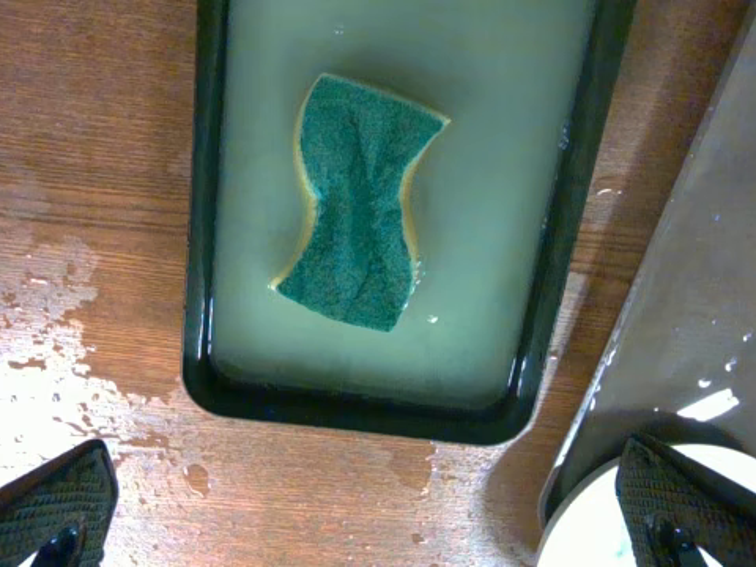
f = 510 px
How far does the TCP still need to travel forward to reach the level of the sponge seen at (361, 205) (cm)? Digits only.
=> 18.3
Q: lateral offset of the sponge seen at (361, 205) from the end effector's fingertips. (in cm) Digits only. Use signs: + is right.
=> -0.4
